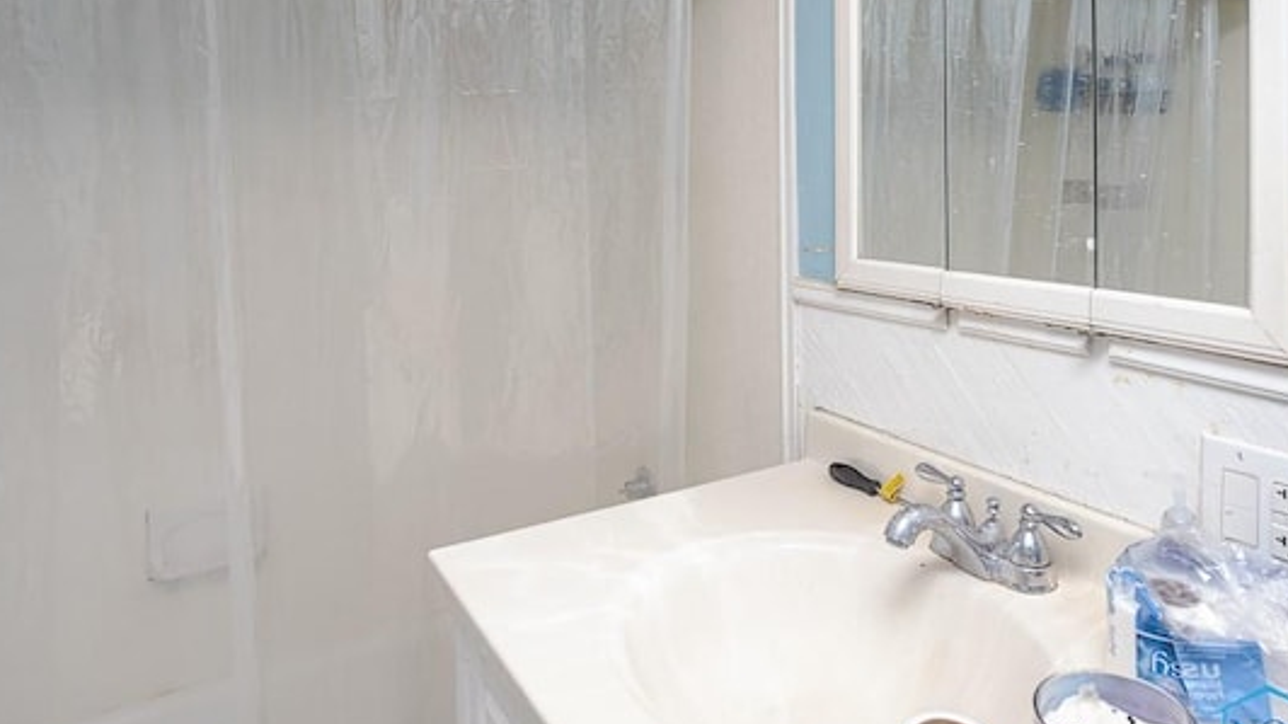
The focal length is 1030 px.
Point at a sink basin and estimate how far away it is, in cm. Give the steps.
Pixel: (836, 647)
Edges: (623, 642), (1097, 657)
Apparent size = √((1097 − 623)² + (657 − 642)²) = 474 px
Physical size ≈ 42.6 cm
Depth = focal length × physical size / apparent size = 1030 × 42.6 / 474 = 92.6 cm
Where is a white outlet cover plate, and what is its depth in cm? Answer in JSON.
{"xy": [1267, 483], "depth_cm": 78.4}
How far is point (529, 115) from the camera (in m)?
1.280
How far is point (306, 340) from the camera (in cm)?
121.2
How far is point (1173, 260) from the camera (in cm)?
84.9
